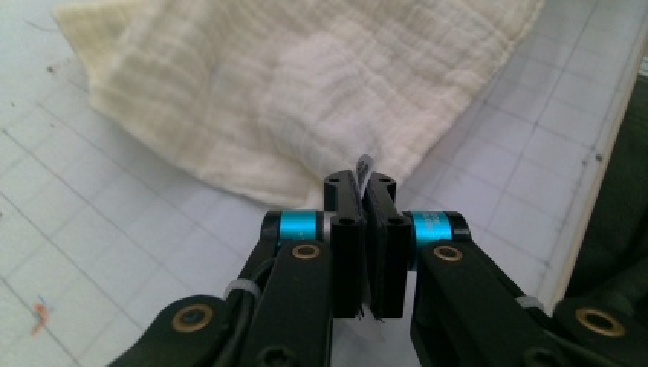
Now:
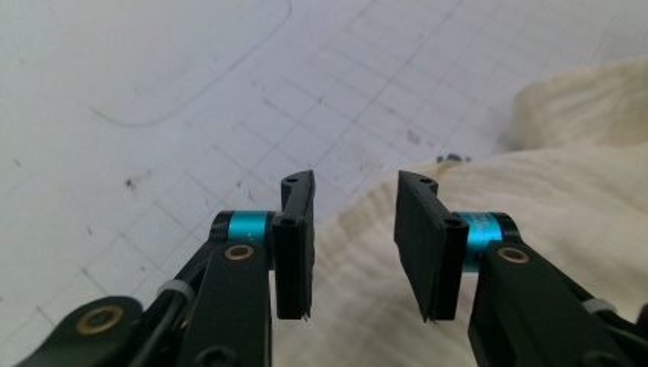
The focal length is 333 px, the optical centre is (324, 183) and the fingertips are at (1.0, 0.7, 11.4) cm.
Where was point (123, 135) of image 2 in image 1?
[49, 37]
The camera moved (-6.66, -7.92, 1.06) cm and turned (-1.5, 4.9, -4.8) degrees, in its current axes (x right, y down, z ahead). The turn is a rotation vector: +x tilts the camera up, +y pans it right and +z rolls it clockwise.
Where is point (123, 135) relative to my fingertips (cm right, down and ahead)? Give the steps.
In image 1: (49, 37)
Lens distortion: small
Without the rotation = (49, 37) rotated by (1.5, -4.9, 4.8) degrees = (8, -12)
Shift in y = -12 − 135 = -147 px
Pixels from centre = -12 − 183 = -195 px
Depth = (focal length × move down − pixels from centre × move ahead) / shift = (333 × (-7.92) − (-195) × 1.06) / (-147) = (-2637.36 − (-206.7)) / (-147) = -2430.66 / (-147) = 16.5 cm
Right of the camera = (x − centre x) × depth / focal length = (123 − 324) × 16.5 / 333 = -10.0 cm
Down from the camera = (y − centre y) × depth / focal length = (135 − 183) × 16.5 / 333 = -2.4 cm
Offset = (right, down, depth) − fingertips = (-10.0, -2.4, 16.5) − (1.0, 0.7, 11.4) = (-11.0, -3.1, 5.1) cm
Would the fingertips close on that exact spot? no
